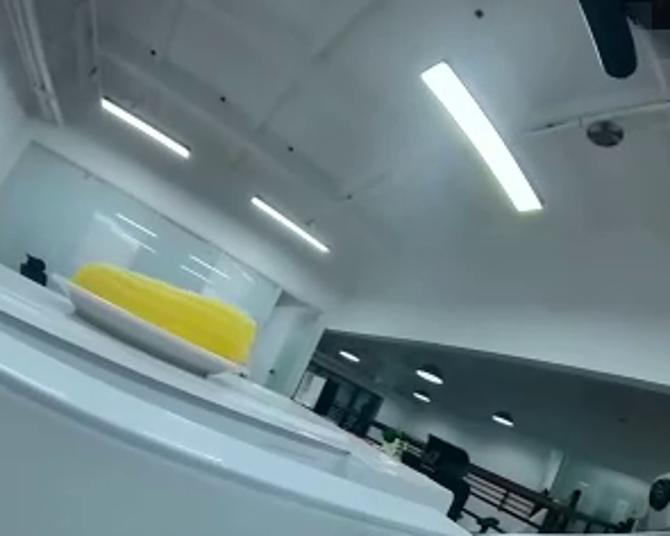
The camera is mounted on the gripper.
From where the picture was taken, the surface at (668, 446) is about 3.213 m away.
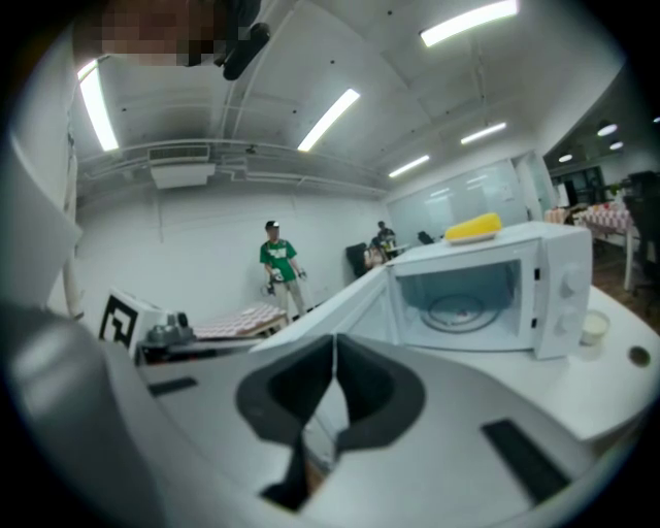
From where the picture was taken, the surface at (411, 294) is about 0.510 m away.
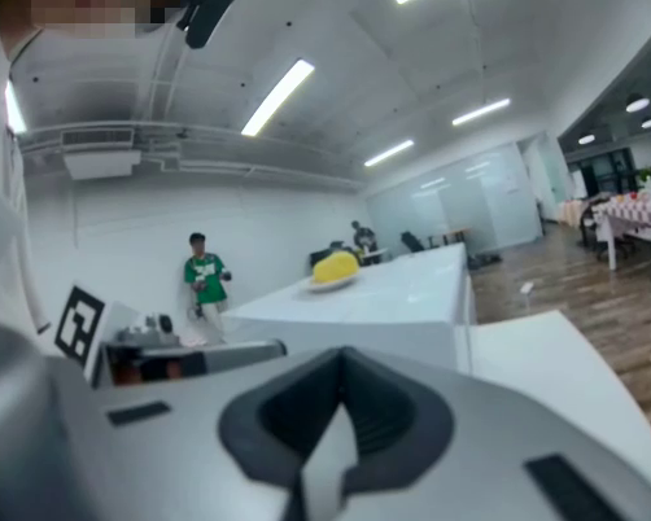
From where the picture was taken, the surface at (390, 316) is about 0.156 m away.
